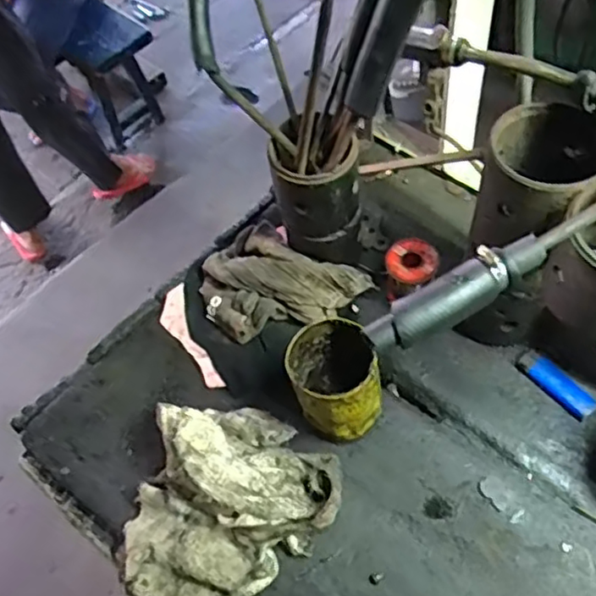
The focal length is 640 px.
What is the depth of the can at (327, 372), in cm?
56.8
